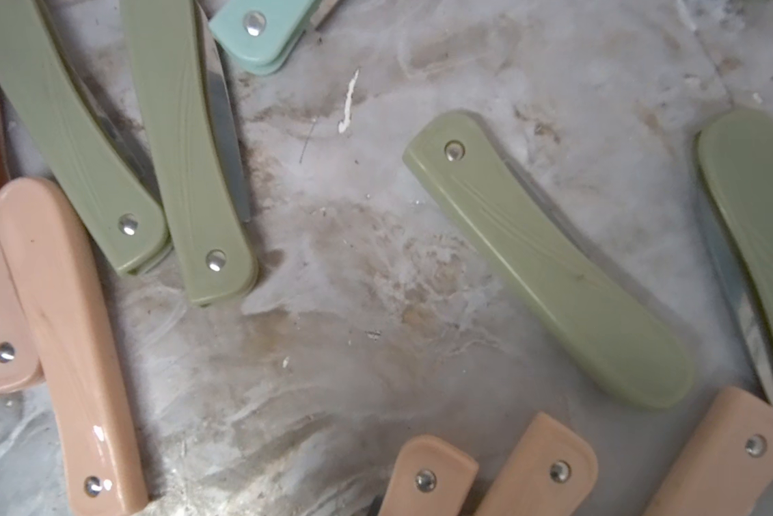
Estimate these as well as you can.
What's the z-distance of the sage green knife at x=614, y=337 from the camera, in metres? 0.125 metres, roughly.
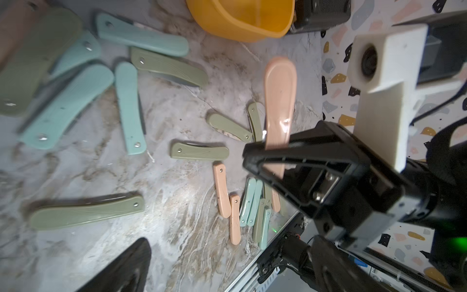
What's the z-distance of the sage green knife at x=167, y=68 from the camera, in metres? 0.206 metres, roughly.
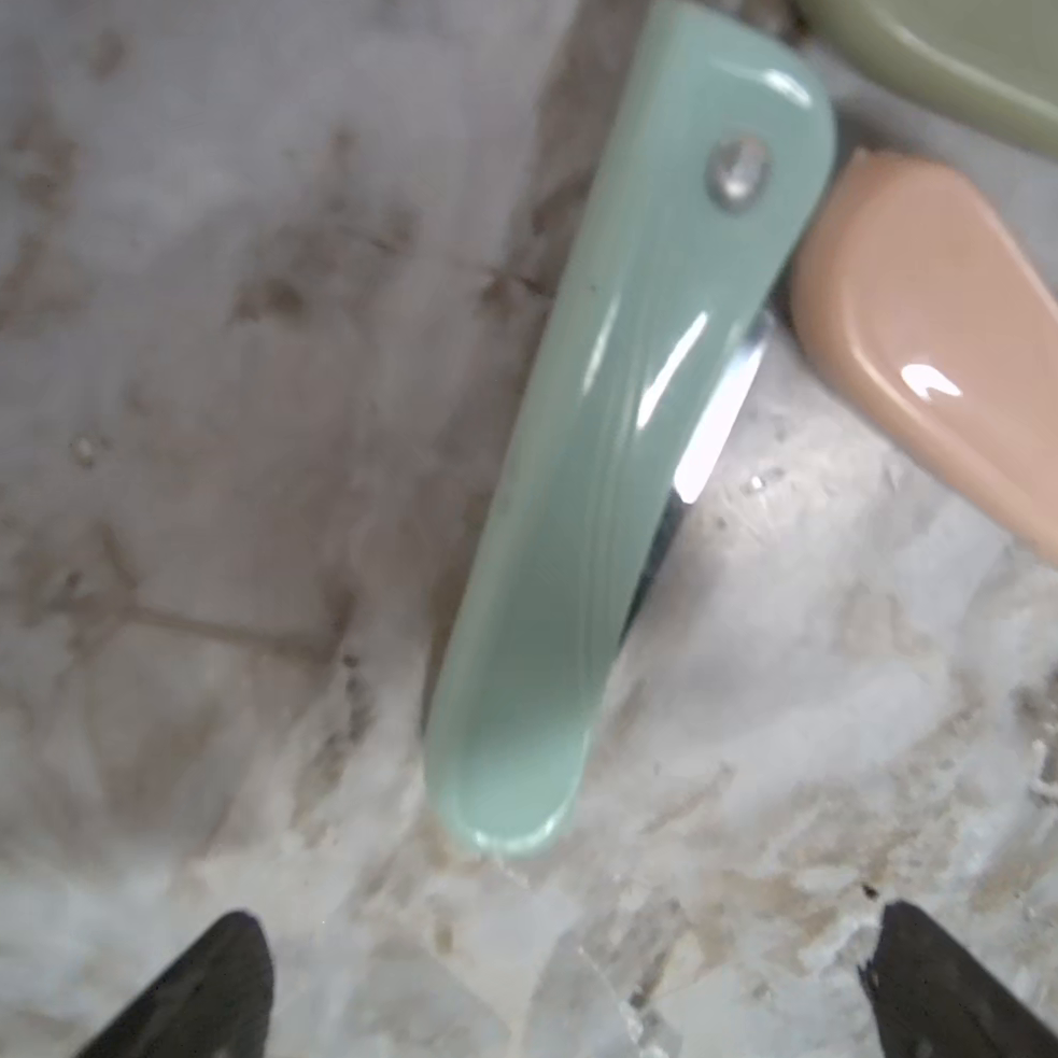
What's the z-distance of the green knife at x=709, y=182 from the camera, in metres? 0.074 metres, roughly.
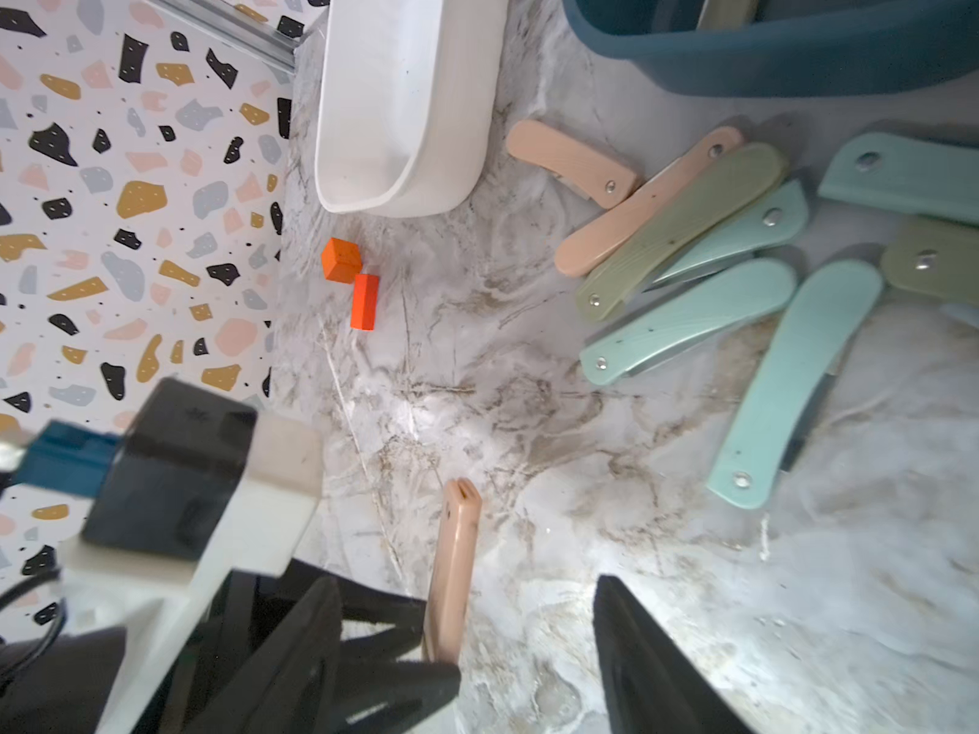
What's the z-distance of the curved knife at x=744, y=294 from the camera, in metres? 0.169 metres, roughly.
